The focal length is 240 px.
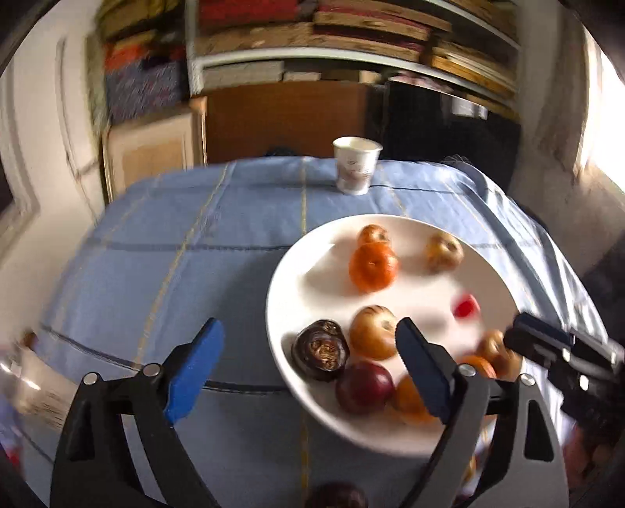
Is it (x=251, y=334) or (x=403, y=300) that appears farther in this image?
(x=403, y=300)

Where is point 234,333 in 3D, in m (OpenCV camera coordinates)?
(-0.067, 0.069, 0.203)

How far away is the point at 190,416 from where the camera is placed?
144 mm

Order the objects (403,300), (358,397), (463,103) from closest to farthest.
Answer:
(358,397)
(403,300)
(463,103)

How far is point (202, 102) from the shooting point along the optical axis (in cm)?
87.9

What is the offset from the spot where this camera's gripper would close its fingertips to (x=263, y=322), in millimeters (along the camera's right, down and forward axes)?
(-42, 25, 83)

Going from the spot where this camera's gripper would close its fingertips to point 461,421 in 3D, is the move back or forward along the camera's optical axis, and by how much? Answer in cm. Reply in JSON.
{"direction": "back", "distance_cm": 8.5}

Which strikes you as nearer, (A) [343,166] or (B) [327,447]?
(B) [327,447]

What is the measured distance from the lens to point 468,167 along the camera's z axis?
1.672 ft

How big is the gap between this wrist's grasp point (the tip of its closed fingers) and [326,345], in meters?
0.044

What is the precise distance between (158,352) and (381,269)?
22.1 cm

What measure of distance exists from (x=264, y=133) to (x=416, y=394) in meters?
1.173

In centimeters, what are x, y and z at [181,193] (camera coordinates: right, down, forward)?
(-23.3, -11.8, 38.6)

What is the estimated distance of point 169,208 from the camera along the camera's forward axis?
1.150 ft

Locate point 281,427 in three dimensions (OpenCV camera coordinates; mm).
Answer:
(-21, 127, 146)

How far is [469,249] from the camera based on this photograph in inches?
9.76

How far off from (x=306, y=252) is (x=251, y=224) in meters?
0.119

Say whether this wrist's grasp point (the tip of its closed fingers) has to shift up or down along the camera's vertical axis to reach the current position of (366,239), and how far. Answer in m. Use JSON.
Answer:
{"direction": "up", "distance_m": 0.054}

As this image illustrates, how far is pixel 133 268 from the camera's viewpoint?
25.2 cm

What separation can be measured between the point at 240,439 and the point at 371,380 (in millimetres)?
108

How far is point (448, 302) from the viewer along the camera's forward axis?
8.89 inches

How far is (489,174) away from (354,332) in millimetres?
1520

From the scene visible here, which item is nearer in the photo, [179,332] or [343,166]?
[179,332]

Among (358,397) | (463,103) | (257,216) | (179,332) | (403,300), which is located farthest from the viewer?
(463,103)

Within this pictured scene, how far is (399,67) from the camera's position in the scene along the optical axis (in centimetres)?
86.0

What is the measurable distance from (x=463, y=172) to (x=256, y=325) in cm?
61.8

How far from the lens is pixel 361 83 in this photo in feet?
3.011
